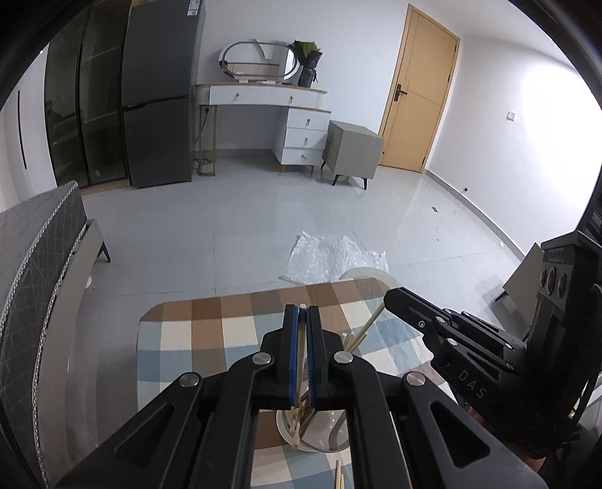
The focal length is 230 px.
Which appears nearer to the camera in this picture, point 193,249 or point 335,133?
point 193,249

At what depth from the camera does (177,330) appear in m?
0.376

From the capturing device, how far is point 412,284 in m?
1.072

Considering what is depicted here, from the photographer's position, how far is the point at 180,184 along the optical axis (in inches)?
57.09

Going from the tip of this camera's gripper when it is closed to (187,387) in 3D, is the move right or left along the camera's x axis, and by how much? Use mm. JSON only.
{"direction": "left", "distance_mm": 36}

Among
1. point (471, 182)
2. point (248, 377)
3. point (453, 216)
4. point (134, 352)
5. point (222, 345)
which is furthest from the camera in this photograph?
point (471, 182)

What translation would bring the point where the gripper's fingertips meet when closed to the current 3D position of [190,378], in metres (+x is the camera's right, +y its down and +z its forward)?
(-0.036, 0.006, -0.067)

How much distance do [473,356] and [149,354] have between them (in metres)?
0.449

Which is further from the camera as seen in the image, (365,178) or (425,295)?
(365,178)

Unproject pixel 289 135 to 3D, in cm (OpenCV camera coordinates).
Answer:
(-7.7, -89.3, 154.3)

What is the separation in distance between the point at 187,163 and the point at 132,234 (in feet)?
2.189

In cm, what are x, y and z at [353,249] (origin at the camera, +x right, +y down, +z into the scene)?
(26.1, -3.6, 112.2)

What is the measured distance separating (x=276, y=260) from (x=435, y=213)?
156.4cm

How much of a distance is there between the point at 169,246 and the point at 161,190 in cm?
63.0

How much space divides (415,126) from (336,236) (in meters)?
2.095

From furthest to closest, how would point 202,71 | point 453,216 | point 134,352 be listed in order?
point 453,216 > point 202,71 > point 134,352

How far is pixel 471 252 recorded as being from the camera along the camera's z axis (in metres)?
1.437

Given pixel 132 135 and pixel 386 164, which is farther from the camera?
pixel 386 164

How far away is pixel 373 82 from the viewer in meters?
1.738

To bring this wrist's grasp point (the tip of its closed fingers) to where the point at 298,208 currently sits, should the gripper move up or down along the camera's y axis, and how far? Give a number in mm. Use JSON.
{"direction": "up", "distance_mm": 336}

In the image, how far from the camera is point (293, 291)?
1.625 feet

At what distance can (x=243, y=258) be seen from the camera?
103.2 cm

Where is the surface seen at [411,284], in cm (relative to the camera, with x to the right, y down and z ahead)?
(56.4, 14.2, 107.5)

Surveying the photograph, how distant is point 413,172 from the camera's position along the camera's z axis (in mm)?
2631

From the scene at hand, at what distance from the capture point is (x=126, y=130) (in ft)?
3.349

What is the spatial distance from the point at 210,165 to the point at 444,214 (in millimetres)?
2118

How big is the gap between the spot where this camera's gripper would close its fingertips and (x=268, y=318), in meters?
0.323
